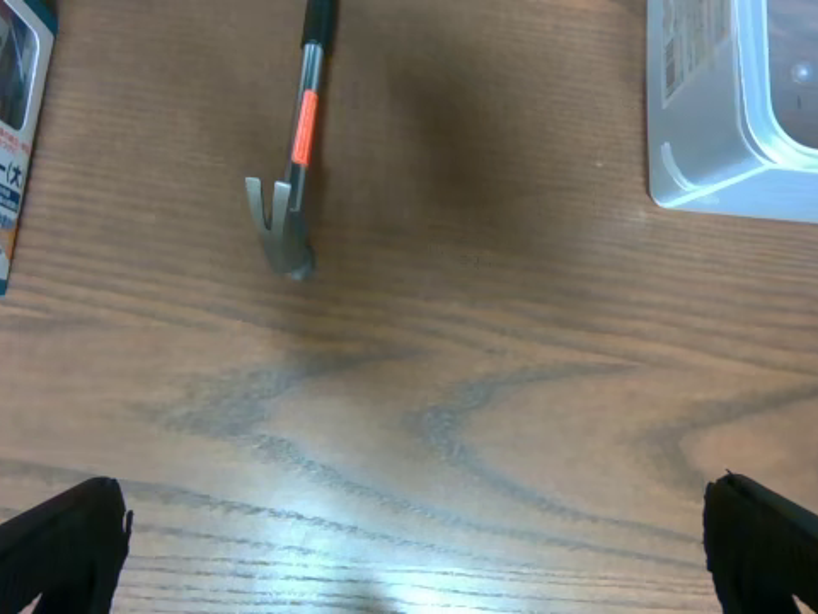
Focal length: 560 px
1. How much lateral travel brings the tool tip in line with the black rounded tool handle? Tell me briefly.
Something like 5.1 centimetres left.
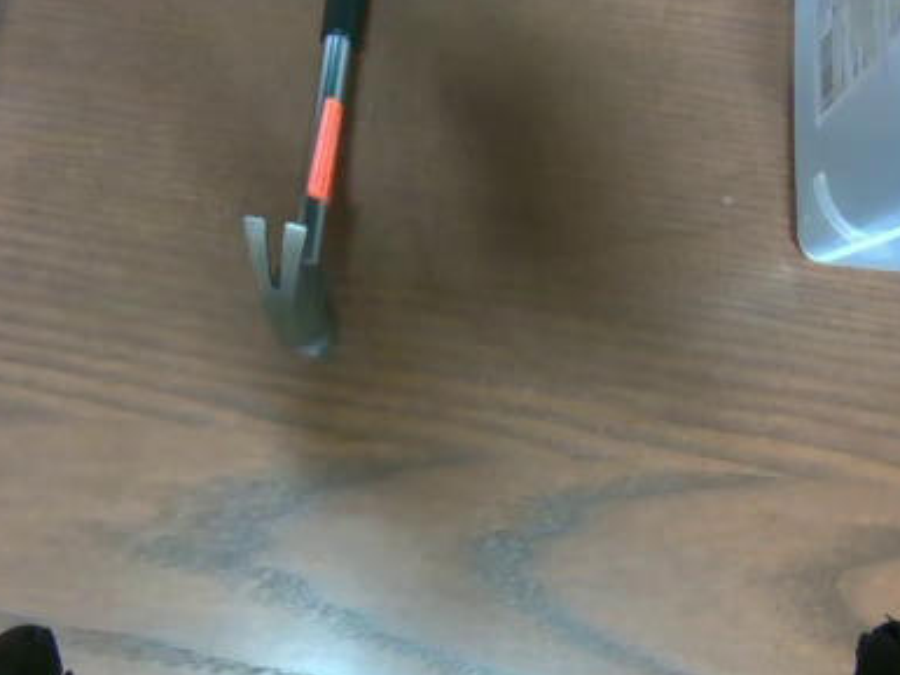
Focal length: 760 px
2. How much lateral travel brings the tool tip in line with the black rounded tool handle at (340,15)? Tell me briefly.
Something like 4.8 centimetres left.
